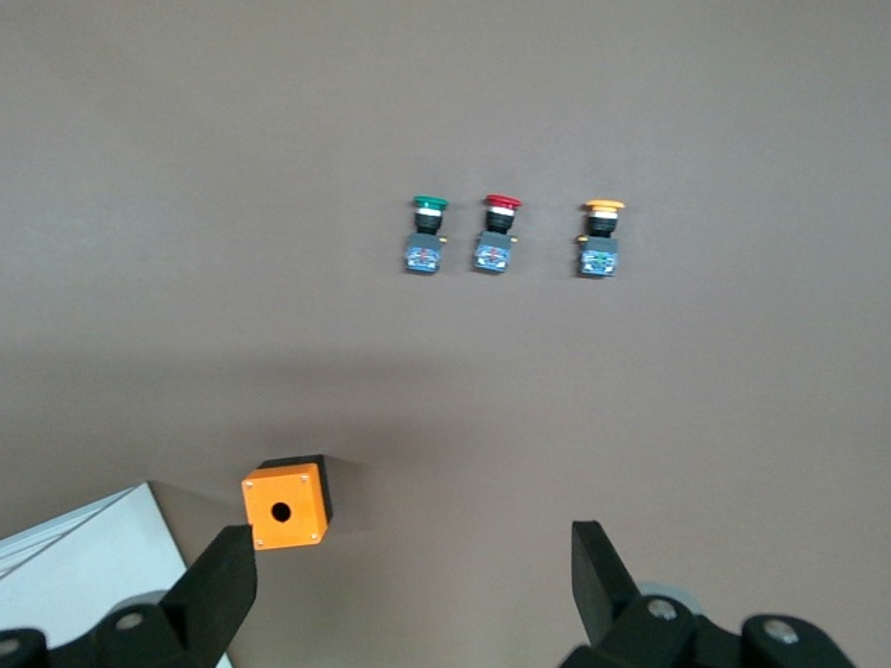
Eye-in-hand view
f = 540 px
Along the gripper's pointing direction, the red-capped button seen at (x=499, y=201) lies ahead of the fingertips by 40.9 cm.
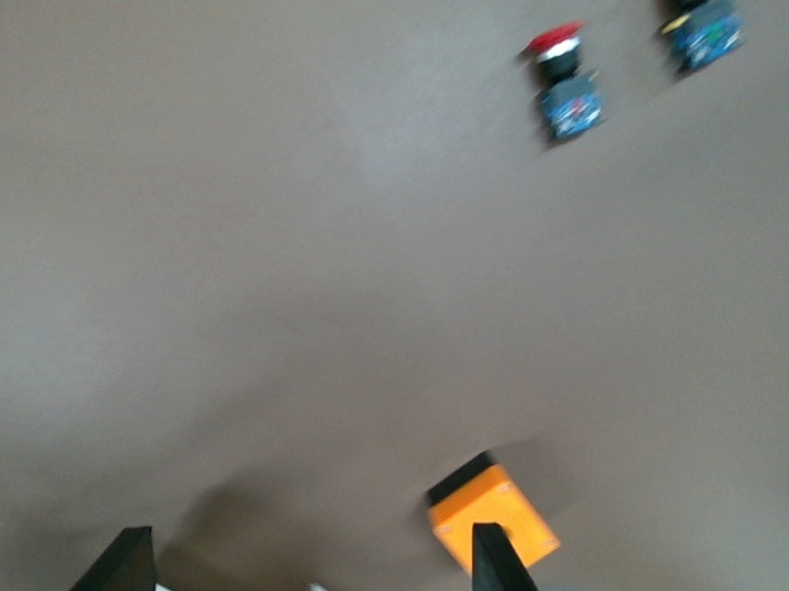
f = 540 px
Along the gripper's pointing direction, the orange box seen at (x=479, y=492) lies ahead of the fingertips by 27.1 cm.
